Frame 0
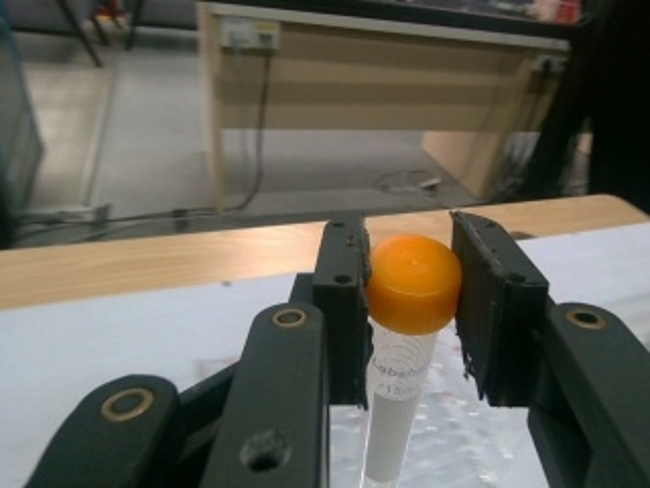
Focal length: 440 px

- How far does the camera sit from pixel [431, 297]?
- 0.09 m.
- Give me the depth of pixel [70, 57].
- 2.96 m.
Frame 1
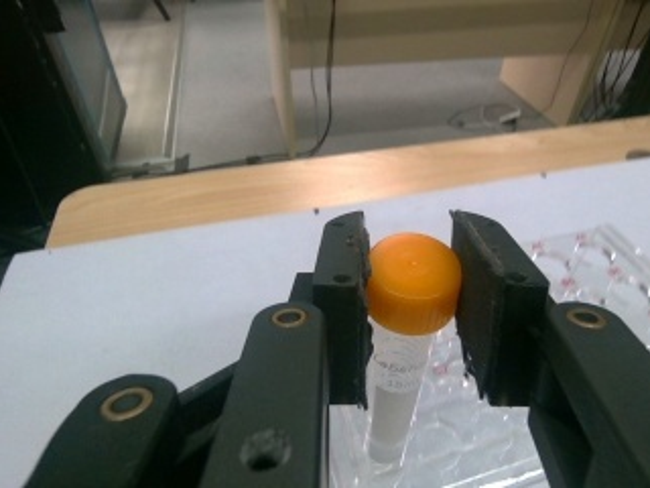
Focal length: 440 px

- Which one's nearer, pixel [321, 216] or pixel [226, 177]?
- Pixel [321, 216].
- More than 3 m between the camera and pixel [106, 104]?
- No.
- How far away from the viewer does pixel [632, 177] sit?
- 0.36 m.
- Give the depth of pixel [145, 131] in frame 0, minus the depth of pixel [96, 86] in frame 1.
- 0.74 m.
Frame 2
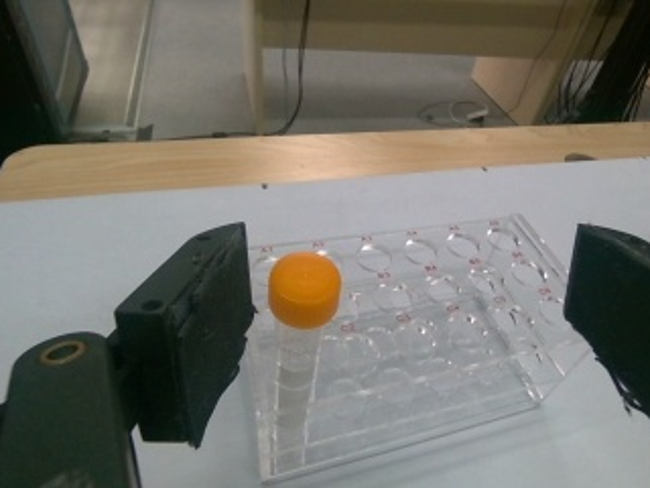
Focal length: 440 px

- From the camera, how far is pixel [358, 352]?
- 0.16 m.
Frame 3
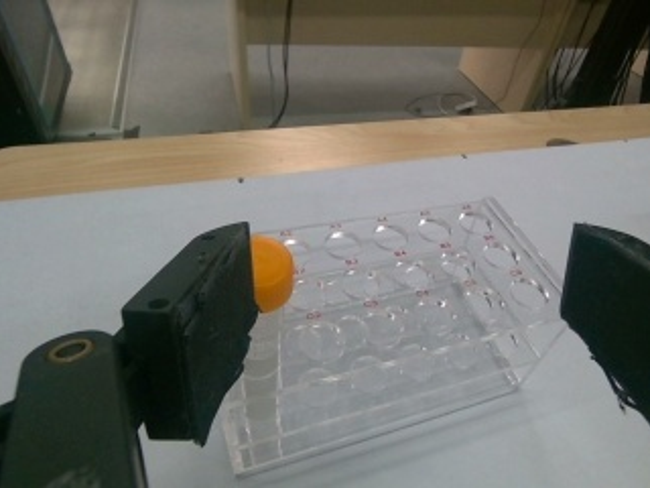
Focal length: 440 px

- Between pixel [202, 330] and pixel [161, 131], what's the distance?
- 1.71 m.
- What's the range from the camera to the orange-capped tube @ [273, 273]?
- 0.12 m.
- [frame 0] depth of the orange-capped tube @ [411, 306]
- 0.09 m.
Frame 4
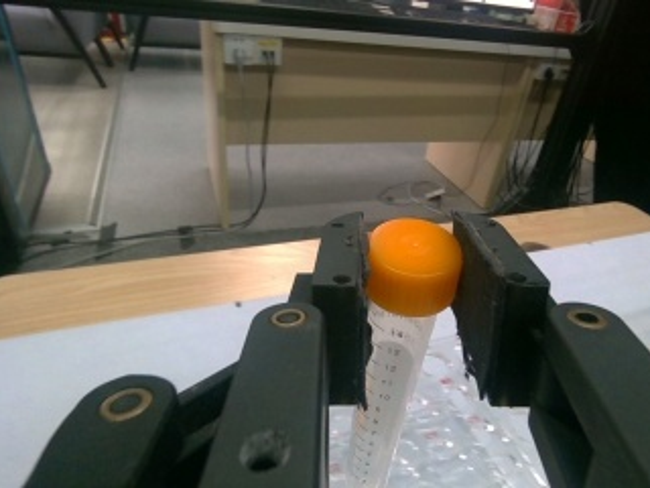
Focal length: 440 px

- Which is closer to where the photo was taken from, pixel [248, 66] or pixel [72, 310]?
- Pixel [72, 310].
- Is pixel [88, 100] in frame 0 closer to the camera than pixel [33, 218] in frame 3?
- No.
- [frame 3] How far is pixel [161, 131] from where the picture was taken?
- 1.63 m.
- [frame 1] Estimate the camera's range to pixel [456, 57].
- 1.49 m.
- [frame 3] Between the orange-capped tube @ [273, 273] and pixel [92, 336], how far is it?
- 0.06 m.
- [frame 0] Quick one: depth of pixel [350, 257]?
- 0.08 m.
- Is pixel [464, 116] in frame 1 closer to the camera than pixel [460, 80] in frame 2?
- Yes.
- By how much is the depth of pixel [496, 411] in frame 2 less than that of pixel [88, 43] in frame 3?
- 1.88 m.
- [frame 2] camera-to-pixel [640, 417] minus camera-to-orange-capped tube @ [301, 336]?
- 0.10 m.
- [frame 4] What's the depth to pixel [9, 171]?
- 1.29 m.
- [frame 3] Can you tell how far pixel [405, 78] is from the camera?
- 2.13 m.
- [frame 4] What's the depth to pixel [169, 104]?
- 2.77 m.
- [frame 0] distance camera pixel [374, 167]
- 2.17 m.
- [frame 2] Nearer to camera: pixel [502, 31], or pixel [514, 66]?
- Pixel [502, 31].
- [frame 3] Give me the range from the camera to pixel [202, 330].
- 0.07 m.
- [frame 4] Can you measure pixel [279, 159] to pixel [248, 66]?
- 0.90 m.
